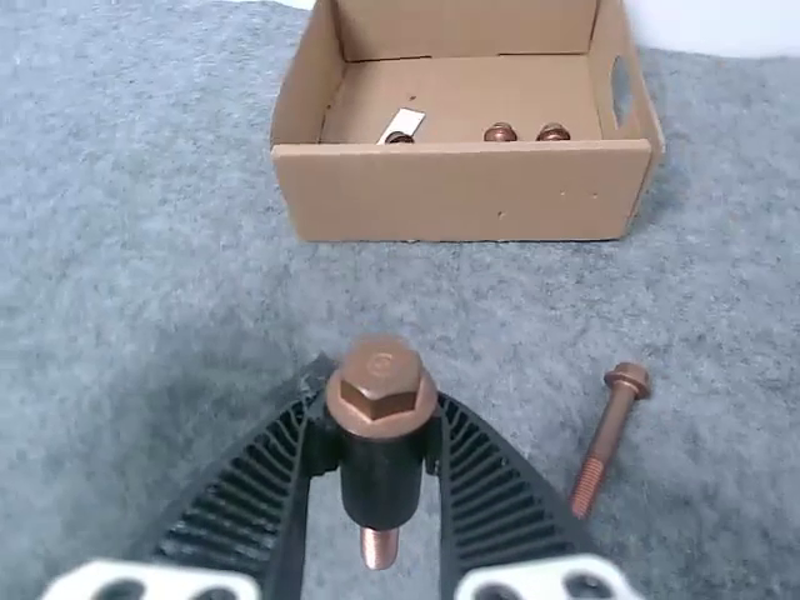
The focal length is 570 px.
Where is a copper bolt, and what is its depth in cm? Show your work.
Location: (629, 380)
Opposite edges: (594, 501), (632, 364)
Size in pixels = √((632 - 594)² + (501 - 364)²) = 142 px
Actual size ≈ 6.1 cm
Depth = focal length · actual size / size in pixels = 570 · 6.1 / 142 = 24.5 cm
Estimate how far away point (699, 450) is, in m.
0.244
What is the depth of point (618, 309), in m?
0.286
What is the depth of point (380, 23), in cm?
39.2
